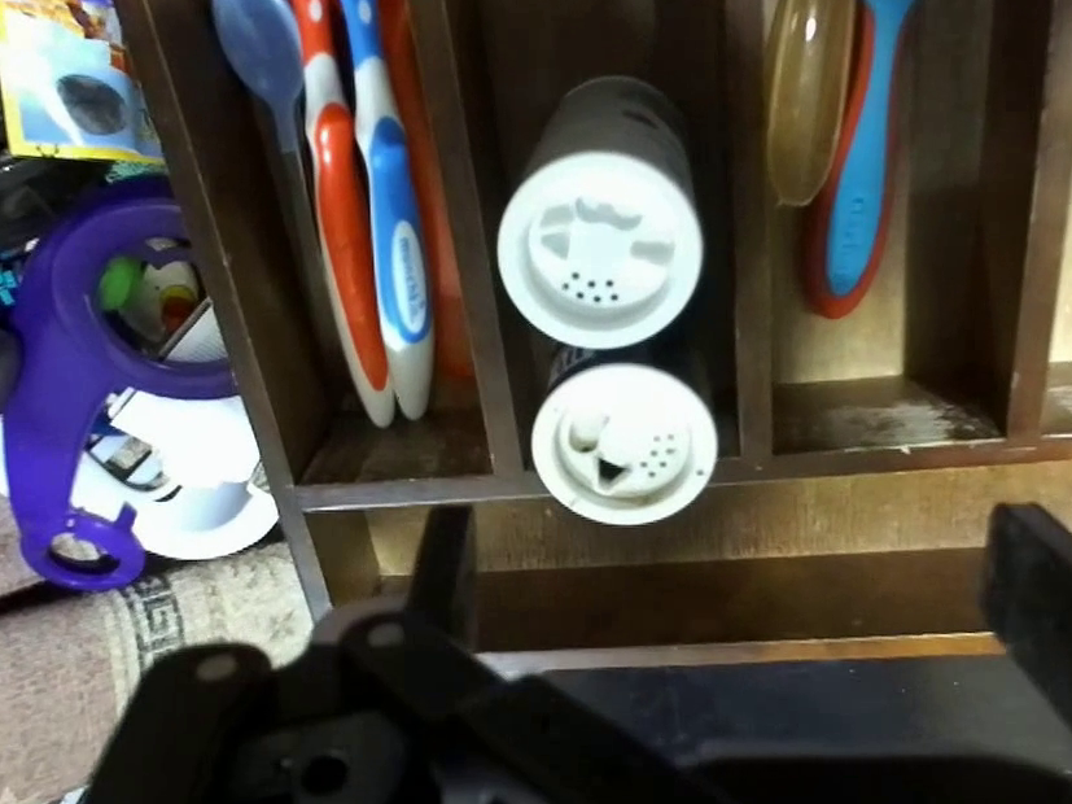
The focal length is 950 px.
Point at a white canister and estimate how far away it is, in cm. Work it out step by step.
Pixel: (598, 232)
Edge pixels: (526, 175), (702, 261)
Span in pixels = sqrt((702 - 526)**2 + (261 - 175)**2) = 196 px
Physical span ~ 3.8 cm
Depth = focal length * physical span / span in pixels = 950 * 3.8 / 196 = 18.4 cm
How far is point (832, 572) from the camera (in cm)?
32.1
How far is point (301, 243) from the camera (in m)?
0.288
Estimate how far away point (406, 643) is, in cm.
11.3
